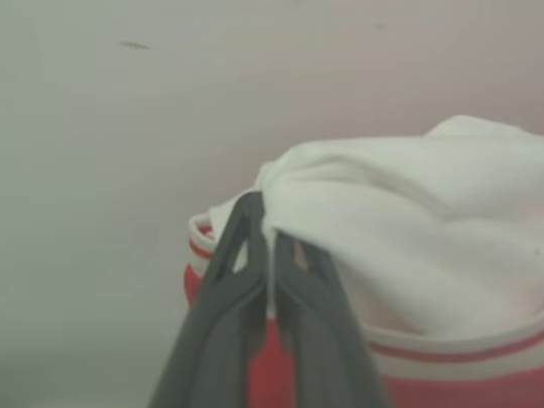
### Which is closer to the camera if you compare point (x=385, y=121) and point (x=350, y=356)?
point (x=350, y=356)

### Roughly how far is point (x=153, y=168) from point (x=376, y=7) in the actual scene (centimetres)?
16.0 centimetres

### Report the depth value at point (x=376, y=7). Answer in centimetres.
23.5 centimetres

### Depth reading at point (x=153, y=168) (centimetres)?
30.6 centimetres

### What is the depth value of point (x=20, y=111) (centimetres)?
28.7 centimetres

